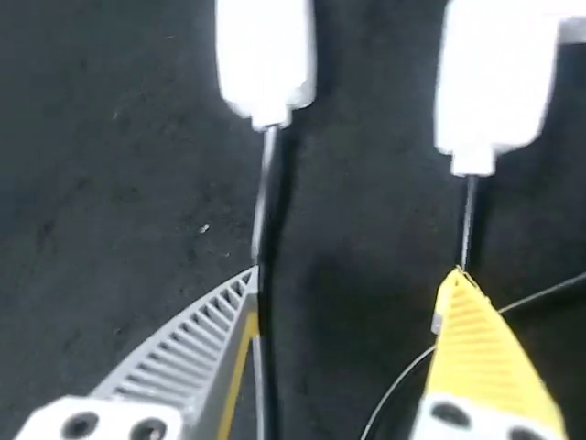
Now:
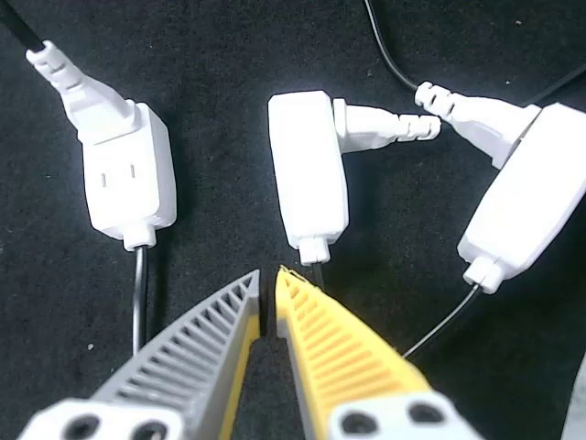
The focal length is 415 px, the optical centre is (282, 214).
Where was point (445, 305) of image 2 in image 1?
out of view
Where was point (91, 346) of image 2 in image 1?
[206, 227]
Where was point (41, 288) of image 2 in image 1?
[156, 159]
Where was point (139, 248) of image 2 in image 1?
[270, 128]
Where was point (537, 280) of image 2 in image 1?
out of view
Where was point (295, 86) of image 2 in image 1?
out of view
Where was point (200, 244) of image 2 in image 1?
[340, 133]
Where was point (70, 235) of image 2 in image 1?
[191, 105]
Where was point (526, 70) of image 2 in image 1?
out of view
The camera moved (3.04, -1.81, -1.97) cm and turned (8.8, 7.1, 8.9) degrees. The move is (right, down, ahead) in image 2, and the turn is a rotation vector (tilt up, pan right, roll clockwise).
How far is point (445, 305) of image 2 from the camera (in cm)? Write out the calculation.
In image 1: out of view, so can't triangulate
Depth ≈ 13.7 cm
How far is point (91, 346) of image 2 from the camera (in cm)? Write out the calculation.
In image 1: (206, 227)
Lens distortion: small
With the camera's turn undone = (206, 227) rotated by (-8.8, -7.1, -8.9) degrees = (158, 309)
Parallax in x = 158 - 91 = 67 px
Pixels from centre = 158 - 282 = -124 px
Depth = (focal length × move right - pixels from centre × move ahead) / parallax = (415 × 3.04 - (-124) × (-1.97)) / 67 = (1261.6 - 244.28) / 67 = 1017.32 / 67 = 15.2 cm
